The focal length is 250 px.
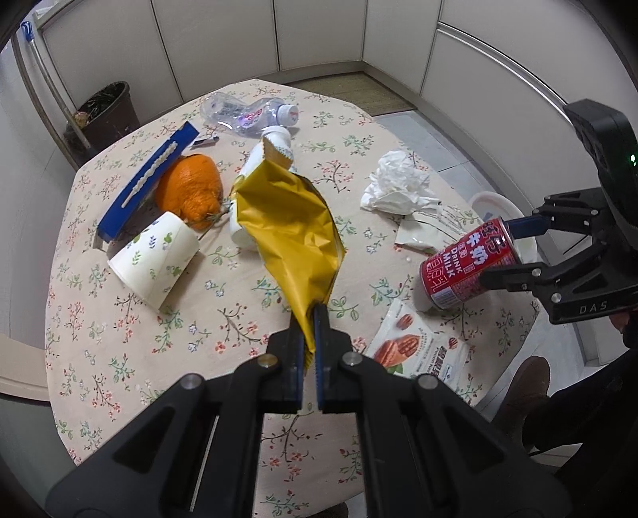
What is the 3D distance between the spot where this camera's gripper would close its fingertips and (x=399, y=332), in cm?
9.5

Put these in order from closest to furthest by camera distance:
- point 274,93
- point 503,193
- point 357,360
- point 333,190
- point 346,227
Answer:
point 357,360
point 346,227
point 333,190
point 274,93
point 503,193

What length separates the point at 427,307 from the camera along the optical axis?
0.677 feet

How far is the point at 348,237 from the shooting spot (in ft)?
0.798

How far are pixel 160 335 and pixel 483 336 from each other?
1.056 feet

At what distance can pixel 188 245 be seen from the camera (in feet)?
0.676

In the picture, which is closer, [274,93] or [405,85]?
[274,93]

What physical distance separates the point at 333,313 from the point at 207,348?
0.388 feet

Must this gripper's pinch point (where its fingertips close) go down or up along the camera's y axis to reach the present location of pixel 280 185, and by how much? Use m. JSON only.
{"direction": "up", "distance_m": 0.066}

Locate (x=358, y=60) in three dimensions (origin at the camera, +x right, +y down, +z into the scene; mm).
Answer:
(225, -864, 847)

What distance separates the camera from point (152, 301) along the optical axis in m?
0.180

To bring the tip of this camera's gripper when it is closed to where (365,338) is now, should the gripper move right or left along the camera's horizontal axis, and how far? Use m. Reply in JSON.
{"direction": "right", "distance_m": 0.049}

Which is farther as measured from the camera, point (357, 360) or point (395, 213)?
point (395, 213)

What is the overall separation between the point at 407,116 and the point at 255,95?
2.093ft

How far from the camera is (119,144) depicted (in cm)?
33.6

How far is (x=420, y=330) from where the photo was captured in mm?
180

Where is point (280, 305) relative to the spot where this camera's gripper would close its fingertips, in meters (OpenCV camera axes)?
(-0.025, 0.014, 0.084)

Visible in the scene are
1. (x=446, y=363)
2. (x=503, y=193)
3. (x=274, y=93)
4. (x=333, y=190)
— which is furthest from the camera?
(x=503, y=193)

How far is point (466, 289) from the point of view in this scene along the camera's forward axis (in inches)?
6.25

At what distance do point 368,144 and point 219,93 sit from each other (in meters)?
0.253

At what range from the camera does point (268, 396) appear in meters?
0.063

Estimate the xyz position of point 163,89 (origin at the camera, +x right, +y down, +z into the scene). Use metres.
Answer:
(-0.516, -0.578, 0.615)

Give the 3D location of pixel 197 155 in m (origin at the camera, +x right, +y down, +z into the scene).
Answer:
(-0.130, -0.112, 0.251)

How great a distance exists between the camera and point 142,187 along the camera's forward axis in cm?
20.6

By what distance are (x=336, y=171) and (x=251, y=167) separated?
4.09 inches

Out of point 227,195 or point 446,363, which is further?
point 227,195
